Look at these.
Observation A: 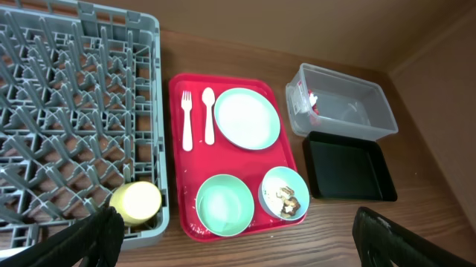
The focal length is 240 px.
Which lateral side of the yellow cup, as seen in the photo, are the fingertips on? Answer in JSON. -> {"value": "right"}
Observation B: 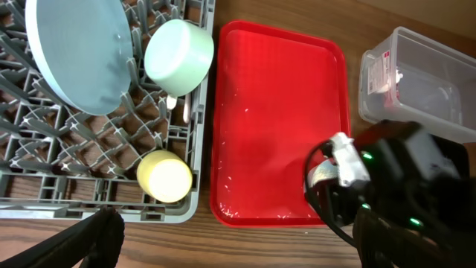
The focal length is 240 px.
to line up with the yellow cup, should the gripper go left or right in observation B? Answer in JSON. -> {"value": "left"}
